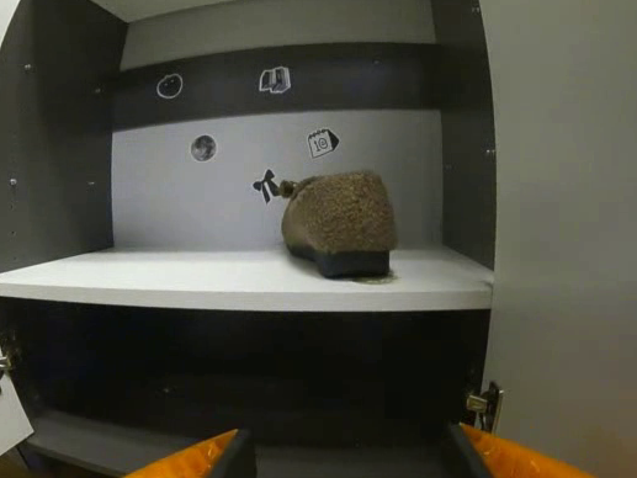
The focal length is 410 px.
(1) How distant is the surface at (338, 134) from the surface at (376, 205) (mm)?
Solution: approx. 264 mm
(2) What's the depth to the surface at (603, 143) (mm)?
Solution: approx. 126 mm
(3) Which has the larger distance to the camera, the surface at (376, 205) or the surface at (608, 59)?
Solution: the surface at (376, 205)
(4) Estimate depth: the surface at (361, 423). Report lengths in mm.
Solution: approx. 379 mm
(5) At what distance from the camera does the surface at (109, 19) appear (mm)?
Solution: approx. 469 mm
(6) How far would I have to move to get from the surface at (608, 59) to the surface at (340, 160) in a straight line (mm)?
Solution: approx. 415 mm
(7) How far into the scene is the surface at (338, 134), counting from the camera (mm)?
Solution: approx. 511 mm
